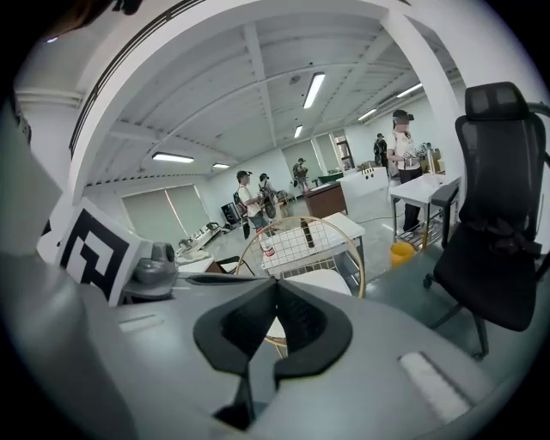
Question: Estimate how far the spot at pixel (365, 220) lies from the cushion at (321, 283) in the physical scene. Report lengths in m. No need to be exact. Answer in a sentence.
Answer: The segment joining the cushion at (321, 283) and the spot at pixel (365, 220) has a length of 2.24 metres.

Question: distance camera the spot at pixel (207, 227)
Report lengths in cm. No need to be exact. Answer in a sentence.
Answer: The spot at pixel (207, 227) is at a depth of 501 centimetres.

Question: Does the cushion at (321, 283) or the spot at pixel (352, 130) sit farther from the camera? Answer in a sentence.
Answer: Of the cushion at (321, 283) and the spot at pixel (352, 130), the camera is farther from the spot at pixel (352, 130).

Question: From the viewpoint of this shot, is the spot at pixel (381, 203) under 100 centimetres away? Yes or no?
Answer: no

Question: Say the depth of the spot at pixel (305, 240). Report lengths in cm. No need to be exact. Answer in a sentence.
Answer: The distance from the camera to the spot at pixel (305, 240) is 87 centimetres.

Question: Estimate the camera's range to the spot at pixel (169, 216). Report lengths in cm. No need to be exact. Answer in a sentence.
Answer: The spot at pixel (169, 216) sits 352 centimetres from the camera.

